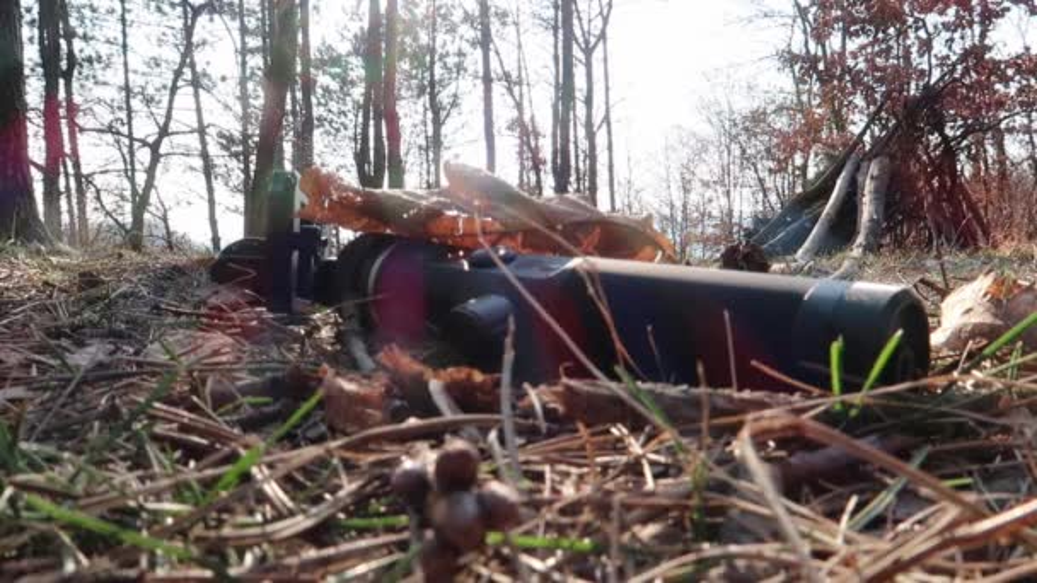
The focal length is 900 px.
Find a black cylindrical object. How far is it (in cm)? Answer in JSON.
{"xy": [635, 317], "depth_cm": 31.6}
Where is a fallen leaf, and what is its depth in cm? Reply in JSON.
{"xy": [452, 380], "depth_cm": 26.6}
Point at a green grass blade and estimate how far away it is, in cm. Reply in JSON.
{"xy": [106, 529], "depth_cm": 19.2}
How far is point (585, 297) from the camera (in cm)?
32.5
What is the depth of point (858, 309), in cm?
26.7
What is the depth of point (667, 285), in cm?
30.9
